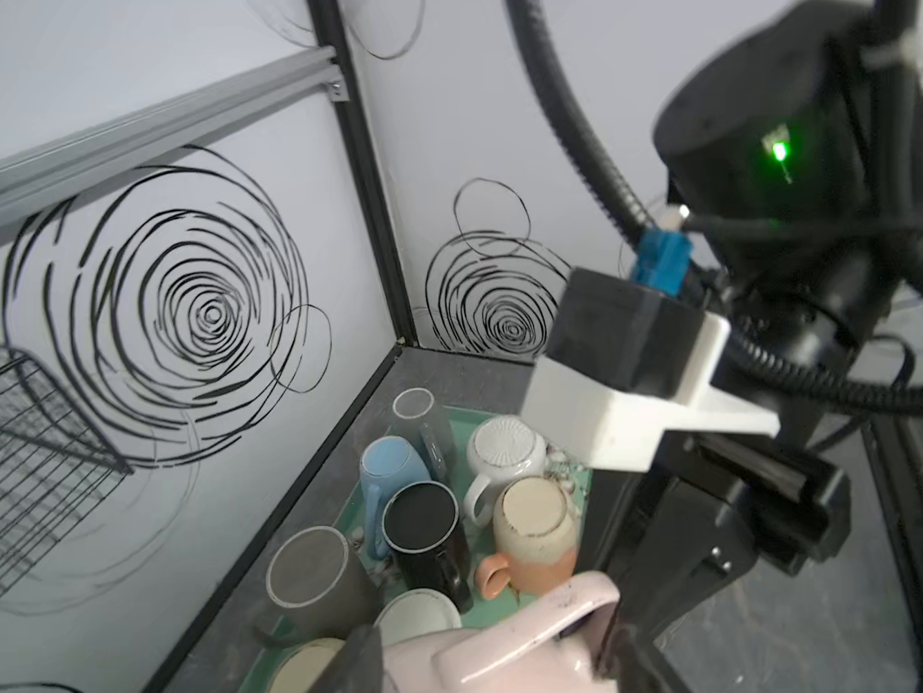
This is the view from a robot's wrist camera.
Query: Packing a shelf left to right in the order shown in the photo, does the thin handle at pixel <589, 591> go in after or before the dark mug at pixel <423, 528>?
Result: After
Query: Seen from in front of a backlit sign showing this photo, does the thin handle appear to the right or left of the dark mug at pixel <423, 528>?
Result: Right
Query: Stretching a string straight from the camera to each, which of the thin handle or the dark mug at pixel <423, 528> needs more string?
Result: The dark mug
